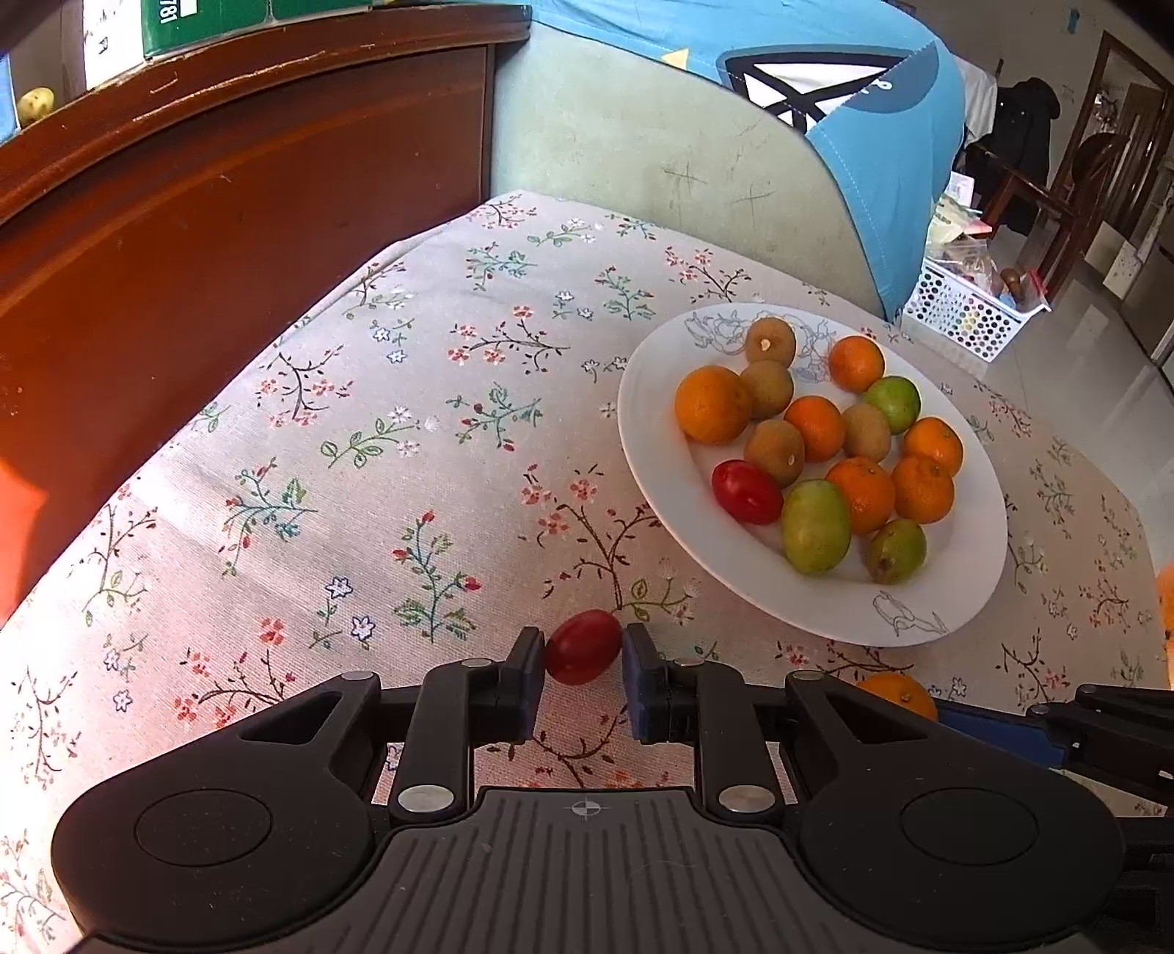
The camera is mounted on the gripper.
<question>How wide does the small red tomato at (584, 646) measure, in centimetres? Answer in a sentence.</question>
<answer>The small red tomato at (584, 646) is approximately 2.6 cm in width.</answer>
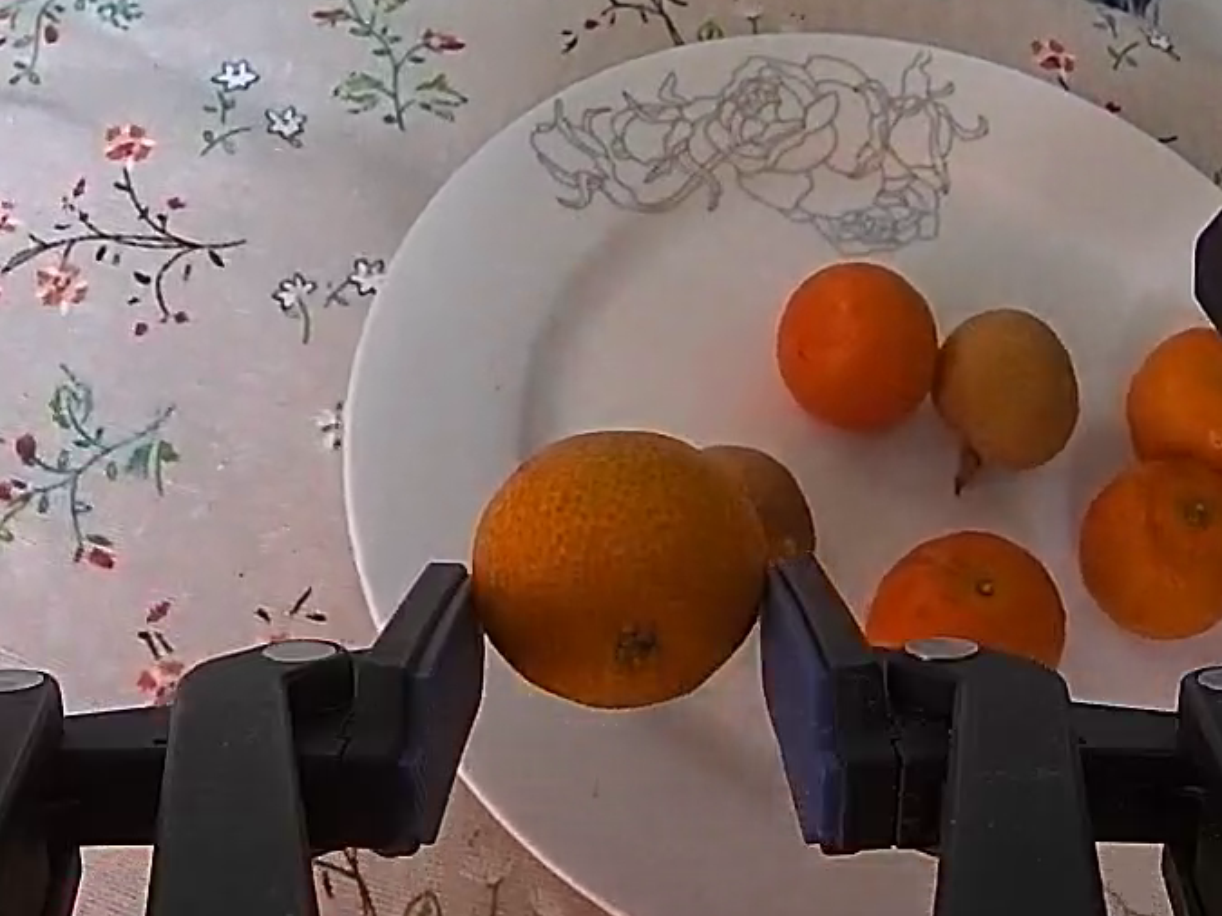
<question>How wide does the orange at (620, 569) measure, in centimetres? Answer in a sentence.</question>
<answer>The orange at (620, 569) is approximately 3.1 cm in width.</answer>
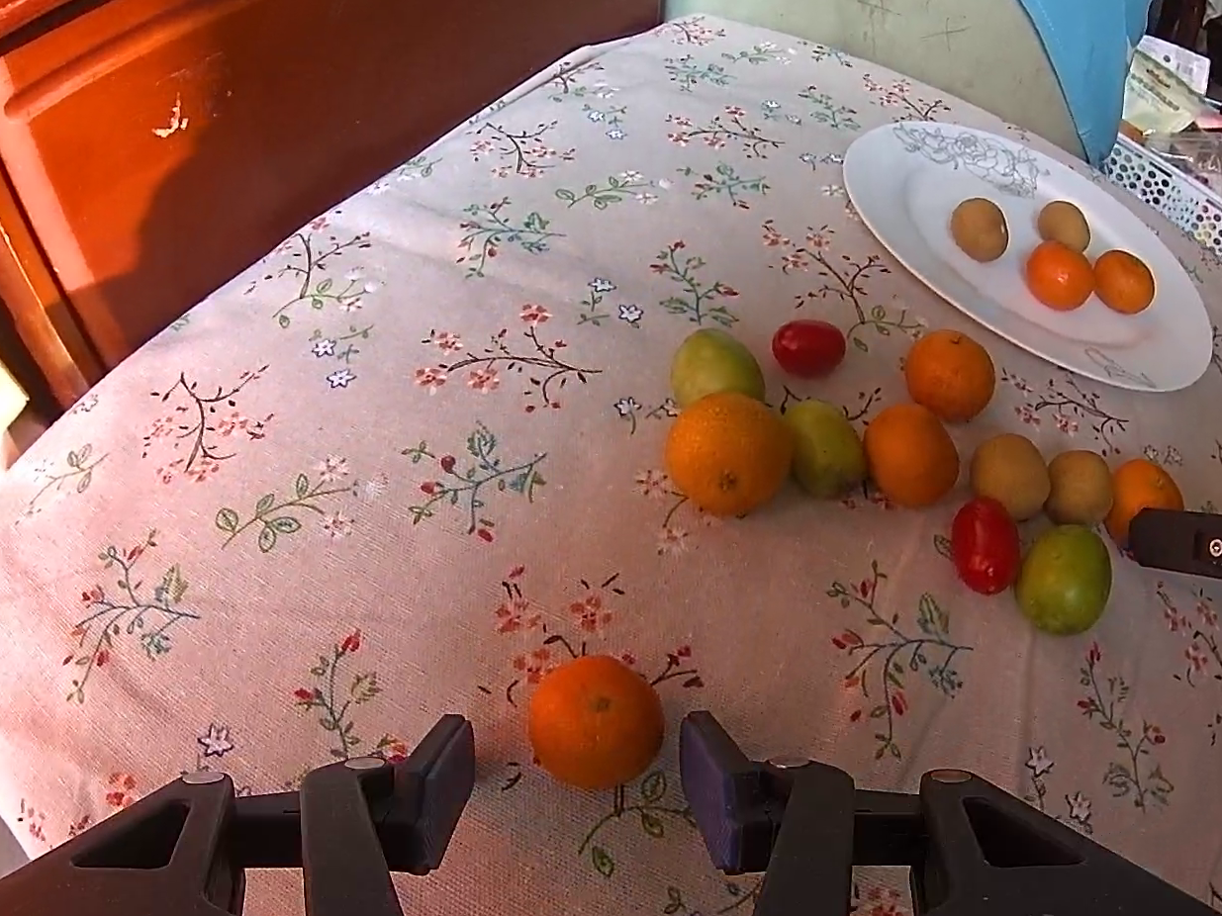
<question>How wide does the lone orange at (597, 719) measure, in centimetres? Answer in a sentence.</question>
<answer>The lone orange at (597, 719) is approximately 3.0 cm in width.</answer>
